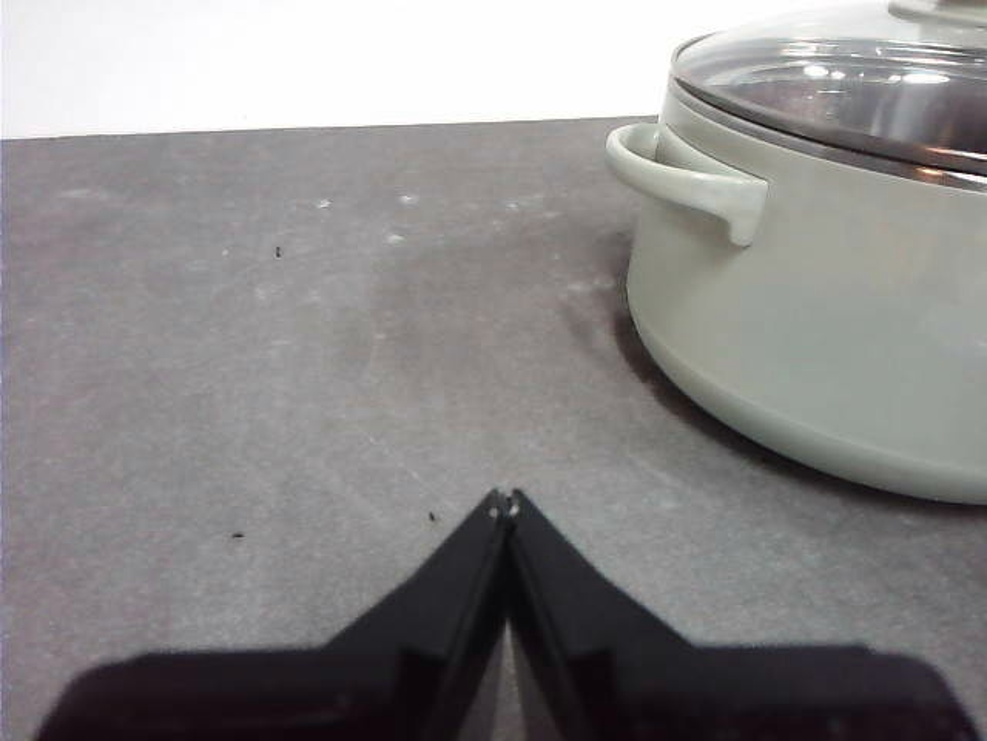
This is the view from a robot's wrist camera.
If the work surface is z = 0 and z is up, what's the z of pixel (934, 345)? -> 8.6 centimeters
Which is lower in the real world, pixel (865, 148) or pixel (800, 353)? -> pixel (800, 353)
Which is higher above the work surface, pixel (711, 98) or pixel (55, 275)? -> pixel (711, 98)
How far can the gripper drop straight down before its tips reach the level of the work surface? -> 10.8 centimeters
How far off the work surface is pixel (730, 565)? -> 0.0 centimeters
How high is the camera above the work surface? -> 20.6 centimeters
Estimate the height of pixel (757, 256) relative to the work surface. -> 9.7 centimeters
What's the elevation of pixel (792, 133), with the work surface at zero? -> 13.9 centimeters
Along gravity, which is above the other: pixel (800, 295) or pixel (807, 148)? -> pixel (807, 148)
